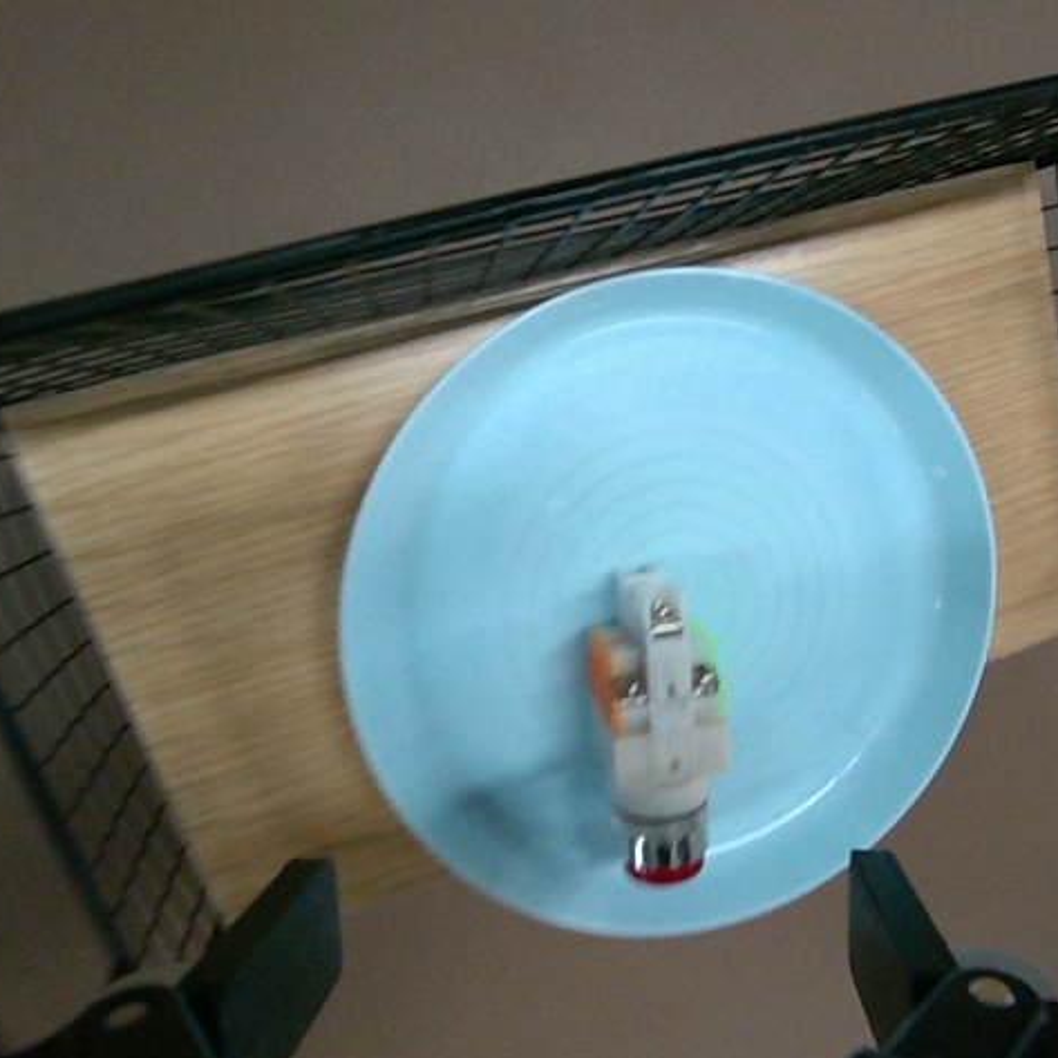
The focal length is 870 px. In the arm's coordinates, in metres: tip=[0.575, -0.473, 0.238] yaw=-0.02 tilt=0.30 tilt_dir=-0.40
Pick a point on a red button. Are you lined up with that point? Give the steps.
Red button: pixel (660, 728)
Going straight down, the gripper lands at: (531, 708)
Offset right in the picture ~ 0.028 m
Offset up in the picture ~ 0.004 m
Picture right, in the arm's axes = (cos(yaw), sin(yaw)) = (cos(-0.02), sin(-0.02)) = (1.000, -0.020)
Picture up, in the arm's axes = (-sin(yaw), cos(yaw)) = (0.020, 1.000)
Move = offset right * picture right + offset up * picture up = 0.028 * (1.000, -0.020) + 0.004 * (0.020, 1.000) = (0.028, 0.003) m
Goal = tip + move = (0.575, -0.473) + (0.028, 0.003) = (0.603, -0.470) m
Length of the move = sqrt(0.028**2 + 0.003**2) = 0.028 m
Lined up (within 0.02 m)? 0.028 >= 0.02, so no
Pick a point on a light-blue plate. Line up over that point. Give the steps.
Light-blue plate: pixel (669, 515)
Going straight down, the gripper lands at: (531, 708)
Offset right in the picture ~ 0.043 m
Offset up in the picture ~ 0.052 m
Picture right, in the arm's axes = (cos(yaw), sin(yaw)) = (cos(-0.02), sin(-0.02)) = (1.000, -0.020)
Picture up, in the arm's axes = (-sin(yaw), cos(yaw)) = (0.020, 1.000)
Move = offset right * picture right + offset up * picture up = 0.043 * (1.000, -0.020) + 0.052 * (0.020, 1.000) = (0.044, 0.051) m
Goal = tip + move = (0.575, -0.473) + (0.044, 0.051) = (0.619, -0.422) m
Length of the move = sqrt(0.044**2 + 0.051**2) = 0.067 m
Lined up already (within 0.02 m)? 0.067 >= 0.02, so no
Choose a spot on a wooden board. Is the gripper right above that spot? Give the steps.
Wooden board: pixel (177, 580)
Going straight down, the gripper lands at: (531, 708)
Offset right in the picture ~ -0.088 m
Offset up in the picture ~ 0.043 m
Picture right, in the arm's axes = (cos(yaw), sin(yaw)) = (cos(-0.02), sin(-0.02)) = (1.000, -0.020)
Picture up, in the arm's axes = (-sin(yaw), cos(yaw)) = (0.020, 1.000)
Move = offset right * picture right + offset up * picture up = -0.088 * (1.000, -0.020) + 0.043 * (0.020, 1.000) = (-0.087, 0.045) m
Goal = tip + move = (0.575, -0.473) + (-0.087, 0.045) = (0.488, -0.428) m
Length of the move = sqrt((-0.087)**2 + 0.045**2) = 0.098 m
Lined up (within 0.02 m)? 0.098 >= 0.02, so no
